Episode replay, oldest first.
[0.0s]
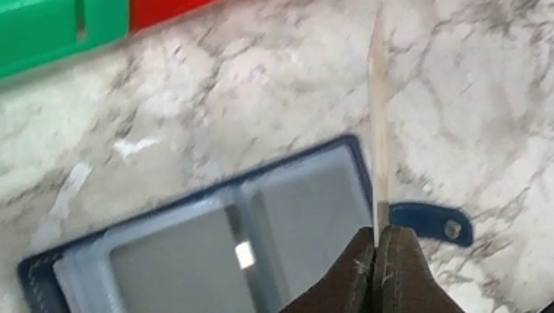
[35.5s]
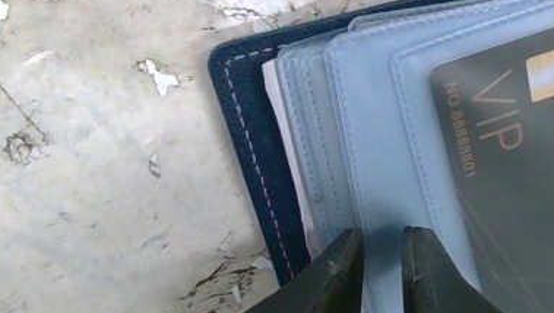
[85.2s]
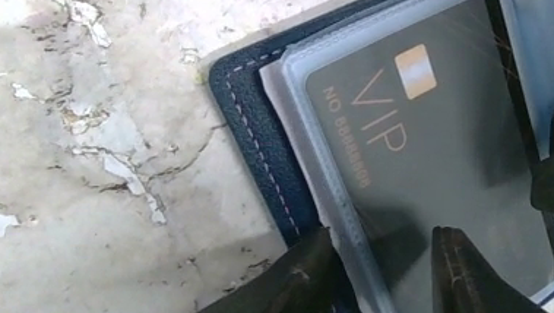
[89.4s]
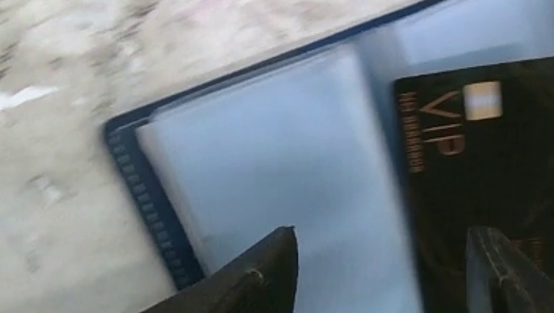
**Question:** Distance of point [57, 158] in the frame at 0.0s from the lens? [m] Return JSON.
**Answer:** {"estimate_m": 0.246}

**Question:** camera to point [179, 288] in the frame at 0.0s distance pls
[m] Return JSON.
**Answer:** {"estimate_m": 0.253}

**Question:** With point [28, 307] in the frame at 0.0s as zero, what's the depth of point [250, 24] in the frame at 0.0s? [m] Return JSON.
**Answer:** {"estimate_m": 0.056}

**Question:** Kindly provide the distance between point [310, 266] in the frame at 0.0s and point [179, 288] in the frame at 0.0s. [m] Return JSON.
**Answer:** {"estimate_m": 0.061}

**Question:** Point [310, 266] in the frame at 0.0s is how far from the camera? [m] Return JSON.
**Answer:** {"estimate_m": 0.286}

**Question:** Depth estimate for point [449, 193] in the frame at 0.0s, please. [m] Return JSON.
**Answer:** {"estimate_m": 0.356}

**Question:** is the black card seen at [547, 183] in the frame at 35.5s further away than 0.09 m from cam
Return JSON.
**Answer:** {"estimate": true}

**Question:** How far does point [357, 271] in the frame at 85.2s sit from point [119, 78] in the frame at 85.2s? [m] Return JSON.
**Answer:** {"estimate_m": 0.070}

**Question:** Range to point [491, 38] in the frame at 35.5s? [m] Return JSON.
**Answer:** {"estimate_m": 0.131}

